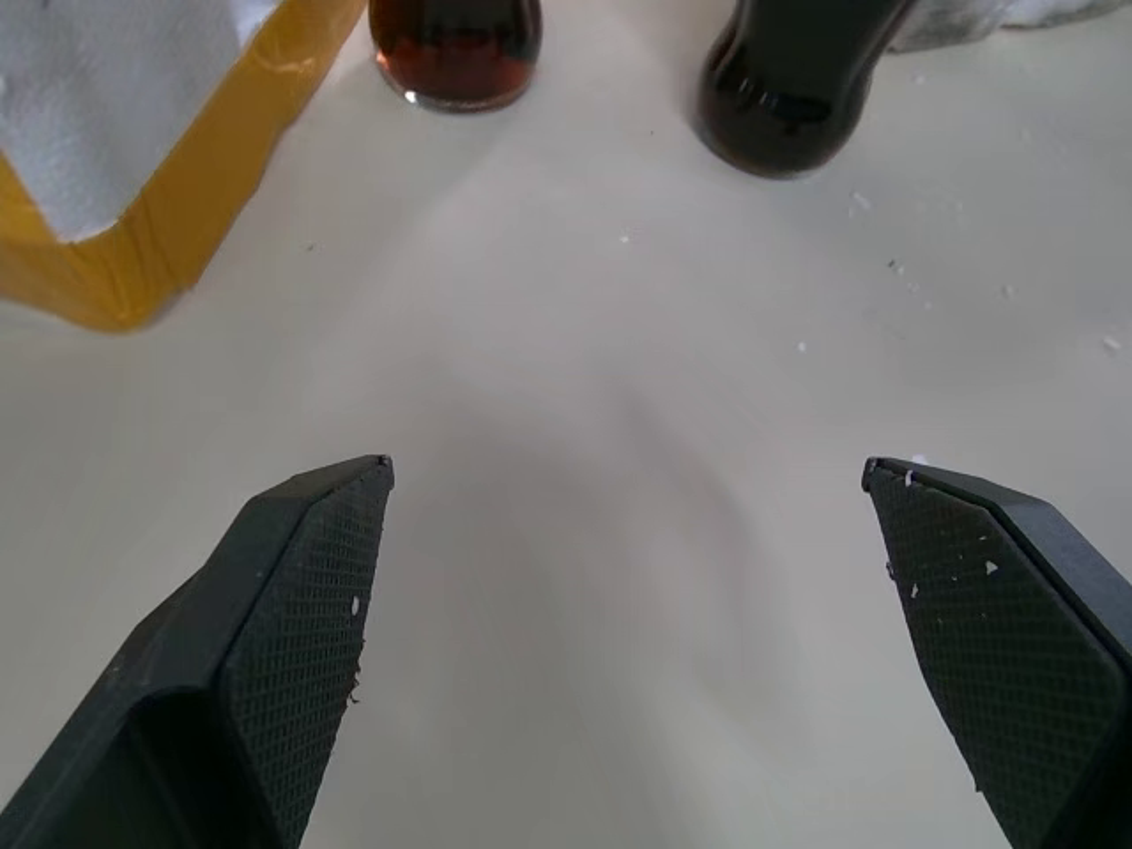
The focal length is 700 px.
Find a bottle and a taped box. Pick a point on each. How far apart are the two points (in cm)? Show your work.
Bottle: at (453, 53), depth ≈ 21.7 cm
Taped box: at (147, 110), depth ≈ 16.0 cm
Gap across the image ≈ 7.6 cm
Depth gap = 21.7 - 16.0 = 5.7 cm
Straight-line distance = √(gap across the image² + depth gap²) = √(7.6² + 5.7²) = 9.5 cm
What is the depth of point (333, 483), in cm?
8.5
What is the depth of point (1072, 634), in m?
0.06
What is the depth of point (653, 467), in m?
0.18
